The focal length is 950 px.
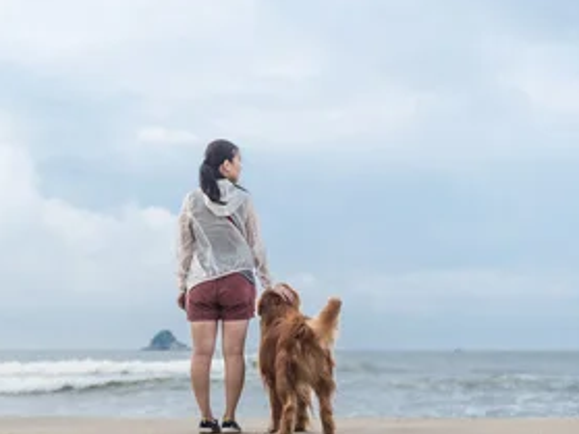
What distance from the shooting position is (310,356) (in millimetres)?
6481

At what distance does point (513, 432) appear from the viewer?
6.89m

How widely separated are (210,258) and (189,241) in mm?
240

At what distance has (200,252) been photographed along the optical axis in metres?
6.95

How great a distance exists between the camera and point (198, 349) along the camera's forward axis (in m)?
6.88

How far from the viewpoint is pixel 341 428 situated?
24.7 ft

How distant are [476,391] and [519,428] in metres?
9.19

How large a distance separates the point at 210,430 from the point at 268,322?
41.5 inches

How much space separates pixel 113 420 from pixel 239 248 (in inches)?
101

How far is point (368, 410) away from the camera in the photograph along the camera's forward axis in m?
12.4

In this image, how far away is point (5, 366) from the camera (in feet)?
77.8

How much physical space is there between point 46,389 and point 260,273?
36.6 ft

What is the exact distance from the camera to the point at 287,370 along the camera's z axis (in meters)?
6.45

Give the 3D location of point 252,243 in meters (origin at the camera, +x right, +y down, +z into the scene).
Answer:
(-0.28, 0.20, 7.02)

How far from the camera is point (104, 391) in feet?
54.7

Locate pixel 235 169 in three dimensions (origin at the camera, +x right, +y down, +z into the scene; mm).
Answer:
(-400, -347, 6940)

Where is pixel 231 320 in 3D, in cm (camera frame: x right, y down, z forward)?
(-43, 77, 691)
